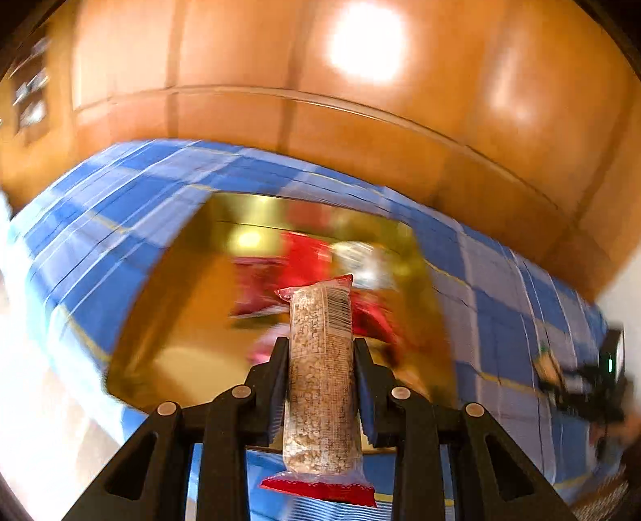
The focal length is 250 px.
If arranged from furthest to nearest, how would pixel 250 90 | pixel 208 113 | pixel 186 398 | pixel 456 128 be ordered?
pixel 208 113, pixel 250 90, pixel 456 128, pixel 186 398

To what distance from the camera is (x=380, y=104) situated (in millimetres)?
429

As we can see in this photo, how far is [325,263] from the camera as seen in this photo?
28.5cm

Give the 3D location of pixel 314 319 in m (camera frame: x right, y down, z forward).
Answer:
(-0.002, 0.026, 0.107)

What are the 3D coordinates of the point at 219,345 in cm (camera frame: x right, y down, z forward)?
(-9.4, 7.7, 20.8)

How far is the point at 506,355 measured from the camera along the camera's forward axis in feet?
0.849

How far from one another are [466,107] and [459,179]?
0.541 feet

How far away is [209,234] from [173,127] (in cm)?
53.6

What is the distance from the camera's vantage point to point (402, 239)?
32.6 centimetres

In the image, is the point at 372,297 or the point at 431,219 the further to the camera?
the point at 431,219

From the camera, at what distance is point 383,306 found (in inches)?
9.41

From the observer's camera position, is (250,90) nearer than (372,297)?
No

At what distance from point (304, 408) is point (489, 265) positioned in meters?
0.468

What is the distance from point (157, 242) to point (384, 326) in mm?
302

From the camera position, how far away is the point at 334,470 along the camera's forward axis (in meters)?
0.064

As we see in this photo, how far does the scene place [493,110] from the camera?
346 mm

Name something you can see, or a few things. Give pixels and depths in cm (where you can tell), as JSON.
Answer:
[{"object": "red packets", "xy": [305, 260], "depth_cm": 28.1}, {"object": "blue checked cloth", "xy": [98, 207]}, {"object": "grain bar", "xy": [321, 381], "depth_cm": 8.8}, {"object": "open gold box", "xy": [167, 328], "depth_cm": 20.4}]

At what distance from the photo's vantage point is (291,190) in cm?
42.8
